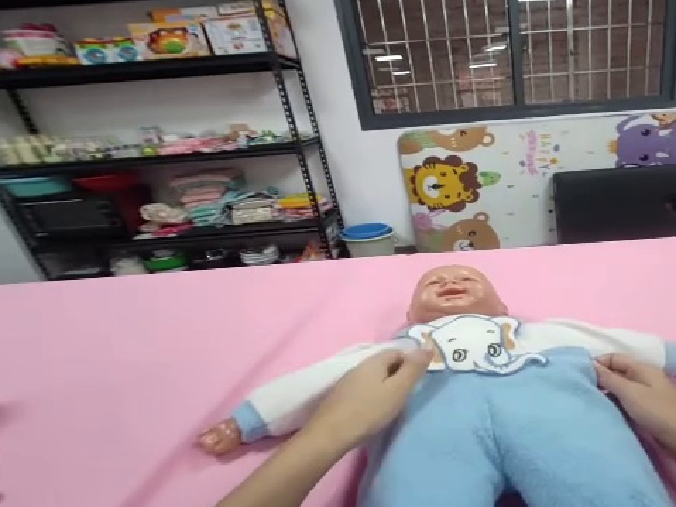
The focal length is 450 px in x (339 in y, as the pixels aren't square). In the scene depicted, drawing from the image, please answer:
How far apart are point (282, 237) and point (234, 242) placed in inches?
11.75

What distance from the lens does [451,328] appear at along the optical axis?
1.410 ft

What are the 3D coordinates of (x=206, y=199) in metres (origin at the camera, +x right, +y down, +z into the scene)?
(-0.654, -0.387, 2.640)

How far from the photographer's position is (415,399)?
35.0 centimetres

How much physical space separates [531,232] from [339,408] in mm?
2268

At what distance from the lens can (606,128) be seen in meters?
2.065

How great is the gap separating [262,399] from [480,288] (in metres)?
0.251

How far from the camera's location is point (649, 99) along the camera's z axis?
6.661ft

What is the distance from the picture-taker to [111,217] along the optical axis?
9.131 feet

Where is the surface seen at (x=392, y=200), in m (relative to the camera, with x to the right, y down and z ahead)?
(0.290, -0.374, 2.376)

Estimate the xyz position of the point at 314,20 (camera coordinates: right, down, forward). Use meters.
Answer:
(-0.104, -1.450, 2.127)

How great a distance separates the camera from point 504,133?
208.8 cm

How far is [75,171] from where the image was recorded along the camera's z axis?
2757mm

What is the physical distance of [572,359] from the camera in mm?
353

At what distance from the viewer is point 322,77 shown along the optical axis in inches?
94.08
